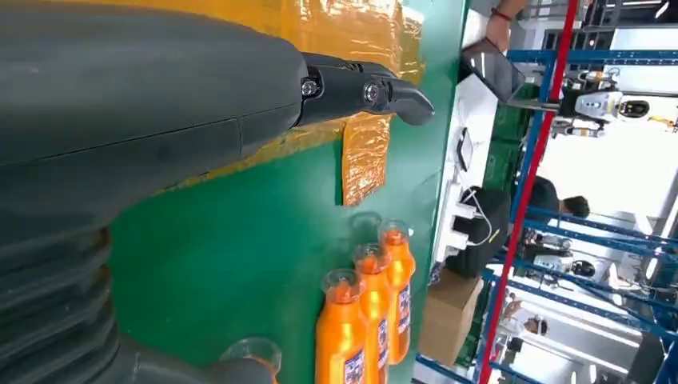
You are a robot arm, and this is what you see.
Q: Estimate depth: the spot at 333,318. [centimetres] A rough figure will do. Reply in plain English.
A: The spot at 333,318 is at a depth of 48 centimetres.
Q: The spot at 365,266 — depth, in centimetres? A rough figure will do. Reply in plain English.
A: The camera sees the spot at 365,266 at a depth of 54 centimetres.
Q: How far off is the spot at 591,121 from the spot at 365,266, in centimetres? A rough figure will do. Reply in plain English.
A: The direct distance between the spot at 365,266 and the spot at 591,121 works out to 384 centimetres.
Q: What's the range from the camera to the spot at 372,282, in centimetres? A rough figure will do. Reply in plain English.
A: The distance from the camera to the spot at 372,282 is 53 centimetres.
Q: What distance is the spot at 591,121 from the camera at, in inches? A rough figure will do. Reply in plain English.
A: The depth of the spot at 591,121 is 133 inches.
